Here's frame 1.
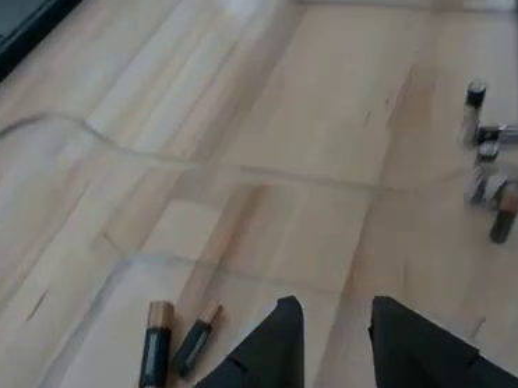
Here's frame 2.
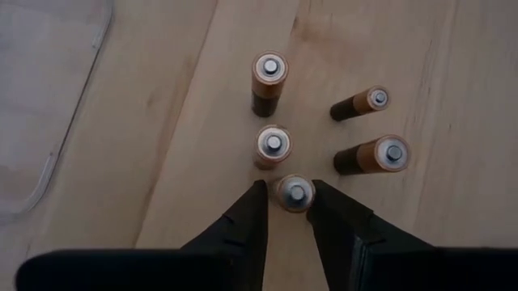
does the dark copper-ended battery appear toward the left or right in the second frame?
right
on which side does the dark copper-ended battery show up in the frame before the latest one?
left
